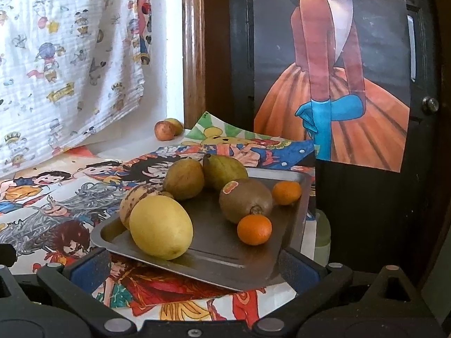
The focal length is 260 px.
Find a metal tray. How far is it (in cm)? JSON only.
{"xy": [227, 254], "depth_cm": 23.8}
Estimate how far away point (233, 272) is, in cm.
21.2
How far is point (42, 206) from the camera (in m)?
0.336
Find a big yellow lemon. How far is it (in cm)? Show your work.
Location: (161, 226)
Edge pixels: (131, 212), (191, 242)
Apparent span = √((191 - 131)² + (242 - 212)²) = 67 px
Real span ≈ 6.0 cm
Depth = focal length · real span / apparent span = 260 · 6.0 / 67 = 23.3 cm
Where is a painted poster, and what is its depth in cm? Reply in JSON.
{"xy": [342, 62], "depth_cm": 72.5}
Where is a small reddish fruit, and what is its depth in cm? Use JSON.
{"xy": [165, 130], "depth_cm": 74.2}
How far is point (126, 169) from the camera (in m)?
0.496
